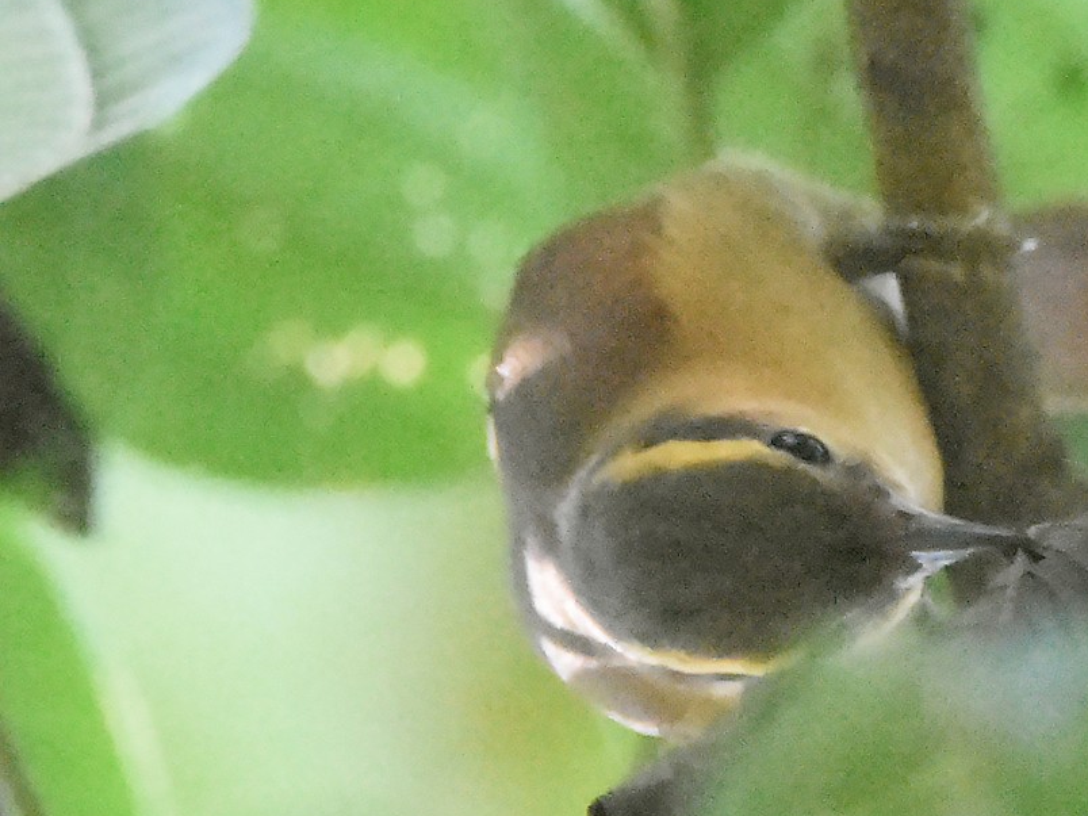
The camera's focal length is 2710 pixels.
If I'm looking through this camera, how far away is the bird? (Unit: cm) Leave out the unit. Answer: 17.4
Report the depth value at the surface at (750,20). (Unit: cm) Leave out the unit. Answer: 16.4
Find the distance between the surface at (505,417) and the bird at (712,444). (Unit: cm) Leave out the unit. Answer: 1.9
